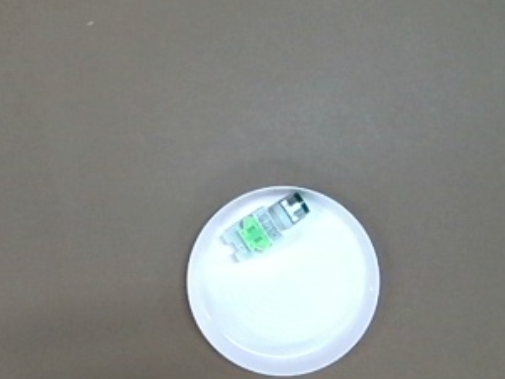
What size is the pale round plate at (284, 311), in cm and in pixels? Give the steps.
True span ≈ 18.5 cm
Opposite edges: (187, 280), (378, 280)
Apparent span = 378 - 187 = 191 px
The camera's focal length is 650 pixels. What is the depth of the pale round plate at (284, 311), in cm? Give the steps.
Distance = focal length · true span / apparent span = 650 · 18.5 / 191 = 63.0 cm
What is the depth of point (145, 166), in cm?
65.1
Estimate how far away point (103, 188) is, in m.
0.655
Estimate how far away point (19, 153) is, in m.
0.660
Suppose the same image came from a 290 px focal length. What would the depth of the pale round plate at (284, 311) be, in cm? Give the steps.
Distance = focal length · true span / apparent span = 290 · 18.5 / 191 = 28.1 cm
